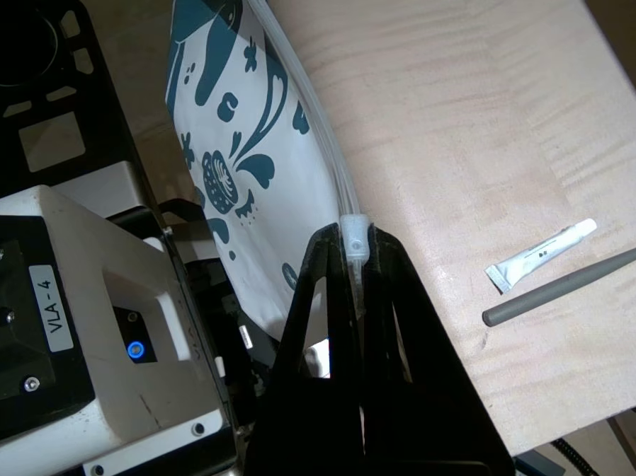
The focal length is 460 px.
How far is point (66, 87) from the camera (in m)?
0.489
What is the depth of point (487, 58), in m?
0.320
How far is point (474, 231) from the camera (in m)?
0.298
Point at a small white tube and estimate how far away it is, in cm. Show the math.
Position in the image: (506, 273)
Endpoints: (493, 282), (588, 218)
Size in the image = √((588 − 493)² + (282 − 218)²) = 115 px
Actual size ≈ 7.3 cm
Distance from the camera = focal length × actual size / size in the image = 460 × 7.3 / 115 = 29.2 cm
